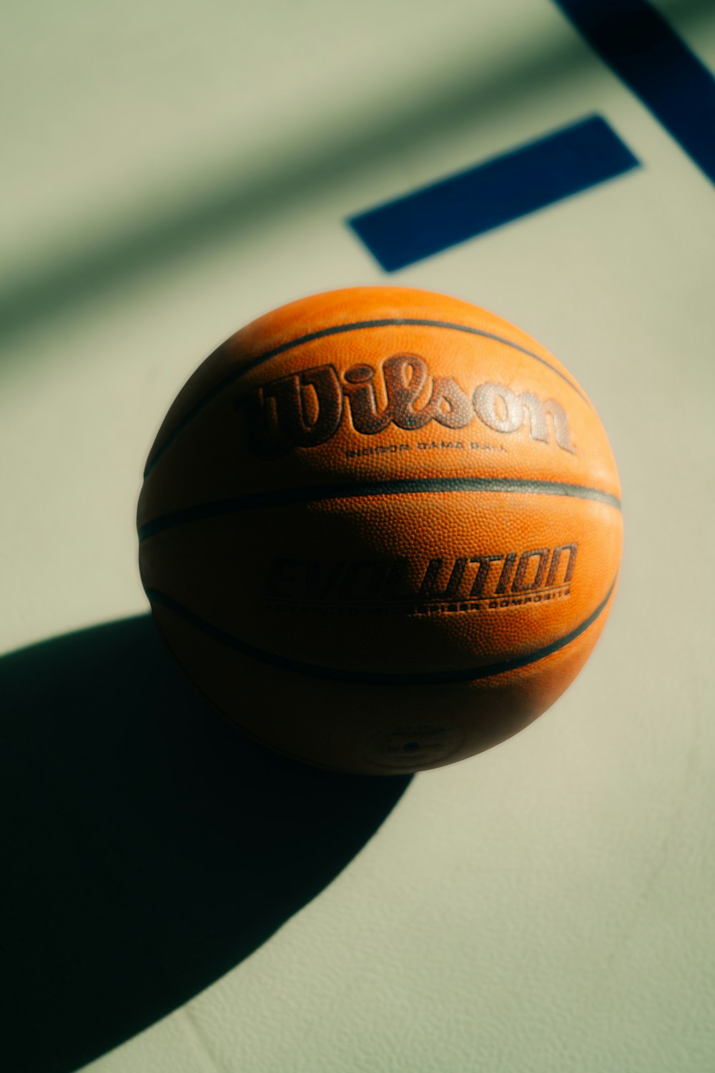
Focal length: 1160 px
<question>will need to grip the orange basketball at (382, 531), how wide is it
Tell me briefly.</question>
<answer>Just about 240 mm.</answer>
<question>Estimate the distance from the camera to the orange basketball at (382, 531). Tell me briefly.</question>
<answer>551 mm, roughly.</answer>
